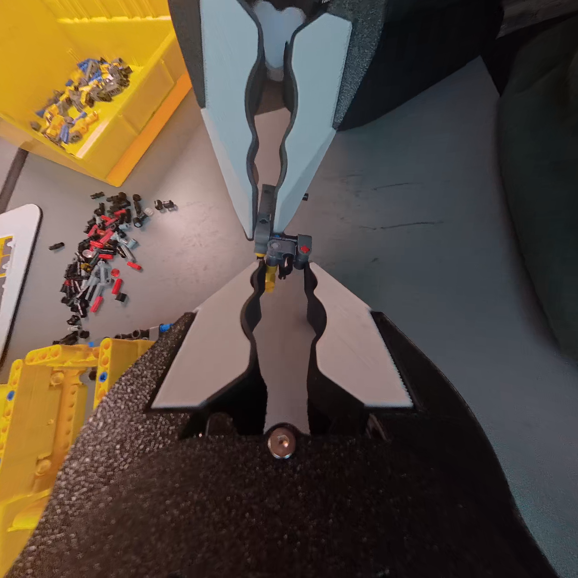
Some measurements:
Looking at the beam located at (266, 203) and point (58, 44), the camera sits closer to the beam located at (266, 203).
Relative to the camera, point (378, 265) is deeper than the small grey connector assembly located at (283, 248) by 5 cm.
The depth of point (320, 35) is 11 cm.
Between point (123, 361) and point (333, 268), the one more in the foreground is point (123, 361).
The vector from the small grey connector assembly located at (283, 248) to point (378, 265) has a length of 8 cm.
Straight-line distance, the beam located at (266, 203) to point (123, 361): 12 cm.
